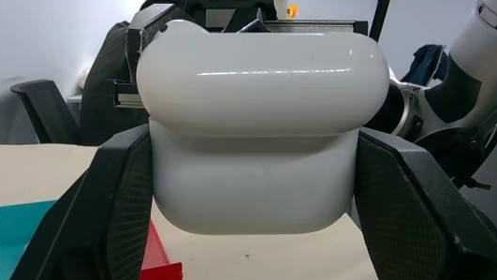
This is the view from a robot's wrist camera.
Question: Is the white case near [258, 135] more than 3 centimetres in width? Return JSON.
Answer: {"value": true}

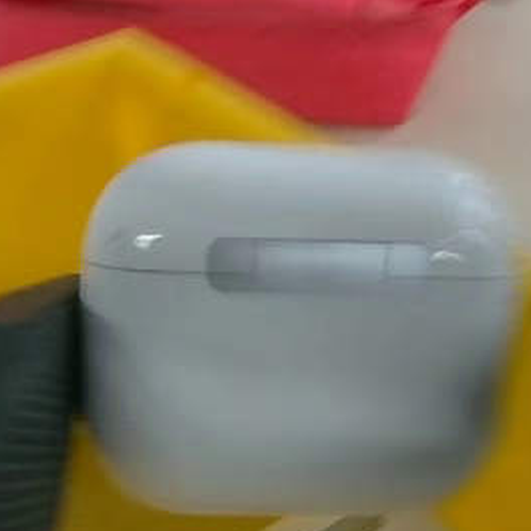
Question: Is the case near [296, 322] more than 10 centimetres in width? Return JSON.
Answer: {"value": false}

